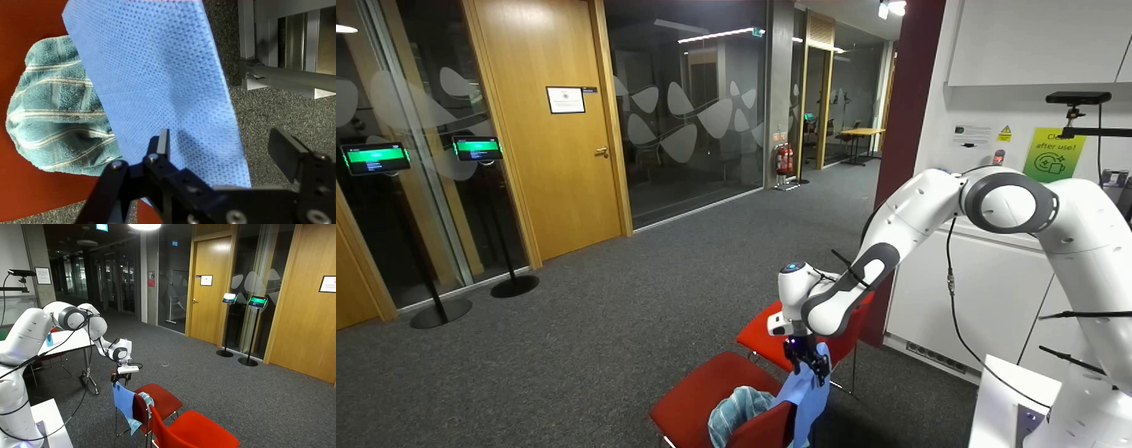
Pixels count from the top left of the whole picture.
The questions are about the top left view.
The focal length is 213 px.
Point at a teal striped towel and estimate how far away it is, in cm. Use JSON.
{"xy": [55, 115], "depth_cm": 35.5}
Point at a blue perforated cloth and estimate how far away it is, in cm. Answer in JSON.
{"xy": [155, 78], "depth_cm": 16.8}
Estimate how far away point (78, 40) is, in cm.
23.5
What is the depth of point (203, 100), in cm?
14.3
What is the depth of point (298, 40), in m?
0.800
